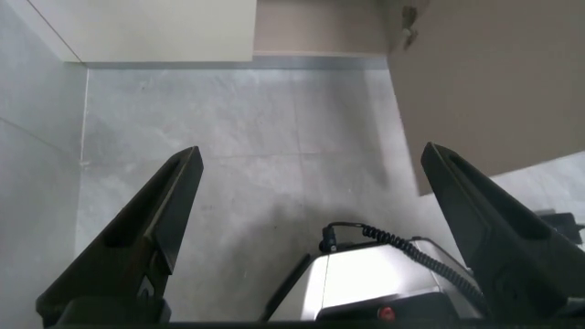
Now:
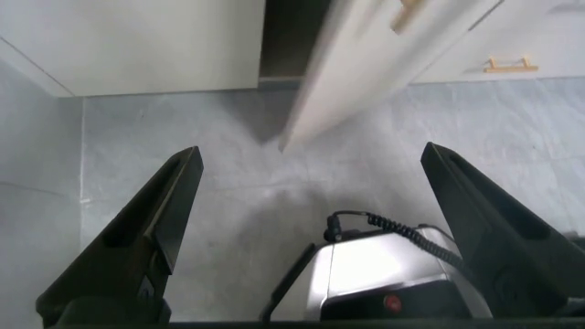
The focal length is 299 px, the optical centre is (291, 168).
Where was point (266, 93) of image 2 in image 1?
[260, 70]
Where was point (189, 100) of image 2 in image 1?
[188, 75]
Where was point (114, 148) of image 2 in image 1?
[115, 116]
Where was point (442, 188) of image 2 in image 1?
on the gripper
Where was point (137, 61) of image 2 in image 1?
[142, 22]
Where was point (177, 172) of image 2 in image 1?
on the gripper
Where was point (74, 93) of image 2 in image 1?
[81, 56]
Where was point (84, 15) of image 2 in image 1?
out of view
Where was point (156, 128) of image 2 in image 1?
[156, 99]
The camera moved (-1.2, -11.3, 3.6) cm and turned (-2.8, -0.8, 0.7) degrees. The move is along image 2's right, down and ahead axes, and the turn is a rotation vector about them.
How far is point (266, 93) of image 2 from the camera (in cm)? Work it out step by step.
Same point in image 1: (260, 70)
Lens distortion: small
Corrected for the turn = (260, 70) rotated by (2.8, 0.8, -0.7) degrees = (262, 54)
Shift in y = 54 − 93 = -39 px
Pixels from centre = 54 − 168 = -114 px
Depth = (focal length × move down − pixels from centre × move ahead) ÷ shift = (299 × (-11.3) − (-114) × 3.6) ÷ (-39) = (-3378.7 − (-410.4)) ÷ (-39) = -2968.3 ÷ (-39) = 76.1 cm
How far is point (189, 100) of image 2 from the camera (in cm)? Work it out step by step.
Same point in image 1: (188, 75)
Lens distortion: small
Corrected for the turn = (188, 75) rotated by (2.8, 0.8, -0.7) degrees = (190, 60)
Shift in y = 60 − 100 = -40 px
Pixels from centre = 60 − 168 = -108 px
Depth = (focal length × move down − pixels from centre × move ahead) ÷ shift = (299 × (-11.3) − (-108) × 3.6) ÷ (-40) = (-3378.7 − (-388.8)) ÷ (-40) = -2989.9 ÷ (-40) = 74.7 cm
